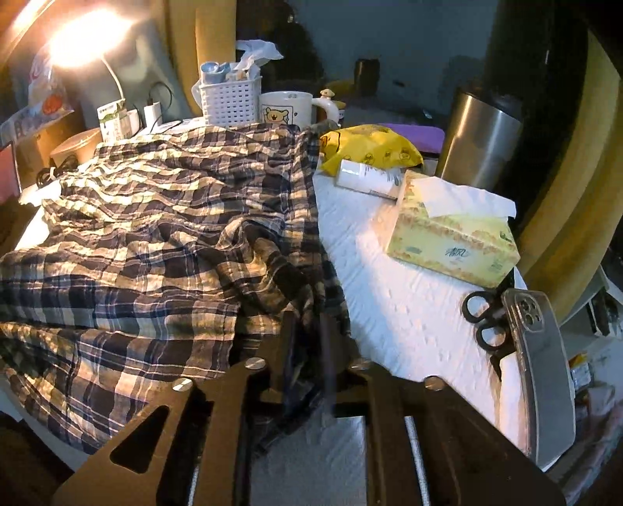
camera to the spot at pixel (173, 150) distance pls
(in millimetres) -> It's 315 mm away.
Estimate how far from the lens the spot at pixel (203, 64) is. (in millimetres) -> 275 mm.
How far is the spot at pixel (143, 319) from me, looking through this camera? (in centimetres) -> Roughly 13.4 cm from the viewpoint.
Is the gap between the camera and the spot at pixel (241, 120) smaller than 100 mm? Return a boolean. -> False
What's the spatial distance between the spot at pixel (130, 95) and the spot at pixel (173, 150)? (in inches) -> The distance is about 11.2 in.
